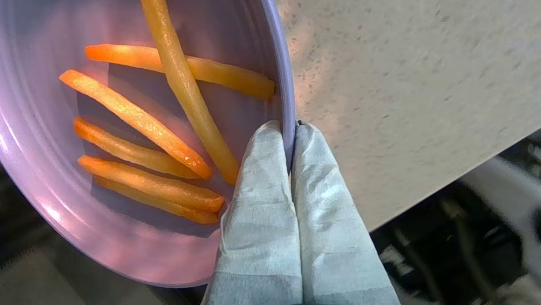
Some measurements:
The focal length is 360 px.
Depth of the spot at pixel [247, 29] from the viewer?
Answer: 0.136 m.
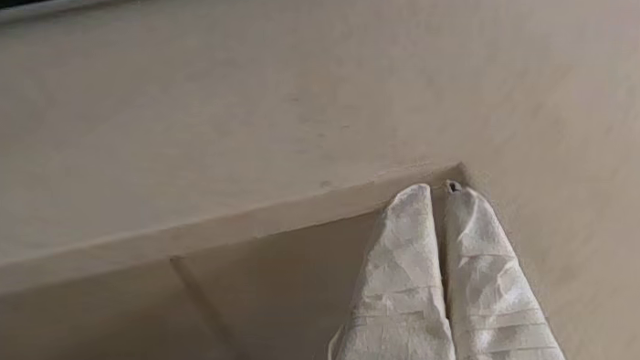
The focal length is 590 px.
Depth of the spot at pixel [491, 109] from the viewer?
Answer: 0.420 m.
